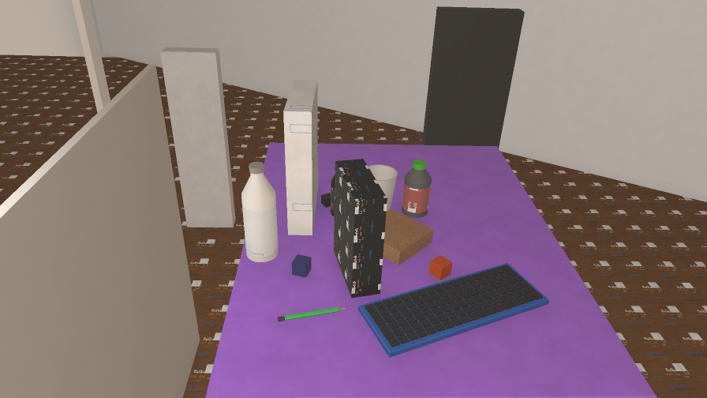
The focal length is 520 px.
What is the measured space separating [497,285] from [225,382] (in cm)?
55.7

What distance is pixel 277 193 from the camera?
1.389 m

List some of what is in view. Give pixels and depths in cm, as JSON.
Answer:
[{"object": "bottle", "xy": [259, 215], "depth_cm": 107.1}, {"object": "box", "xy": [404, 237], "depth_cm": 116.3}, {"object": "cube", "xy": [440, 267], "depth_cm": 108.2}]

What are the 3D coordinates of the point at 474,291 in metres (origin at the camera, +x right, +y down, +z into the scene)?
(0.242, 0.185, 1.044)

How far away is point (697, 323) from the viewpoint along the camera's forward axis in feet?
7.478

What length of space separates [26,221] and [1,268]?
0.098 meters

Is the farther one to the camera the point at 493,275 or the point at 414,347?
the point at 493,275

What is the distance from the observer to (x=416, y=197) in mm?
1274

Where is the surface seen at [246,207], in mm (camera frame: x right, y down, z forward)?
(-218, 17, 1068)

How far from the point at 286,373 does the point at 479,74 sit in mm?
2276

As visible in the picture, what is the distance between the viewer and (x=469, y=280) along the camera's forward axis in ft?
3.522

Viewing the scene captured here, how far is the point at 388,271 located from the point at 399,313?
14.8cm

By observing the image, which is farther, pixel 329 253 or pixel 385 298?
pixel 329 253

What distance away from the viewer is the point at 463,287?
1057mm

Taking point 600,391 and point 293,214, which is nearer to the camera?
point 600,391

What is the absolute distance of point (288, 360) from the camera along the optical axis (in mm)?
899

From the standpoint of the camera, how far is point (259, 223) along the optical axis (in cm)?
108.0

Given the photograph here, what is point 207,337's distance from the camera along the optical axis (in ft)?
6.935
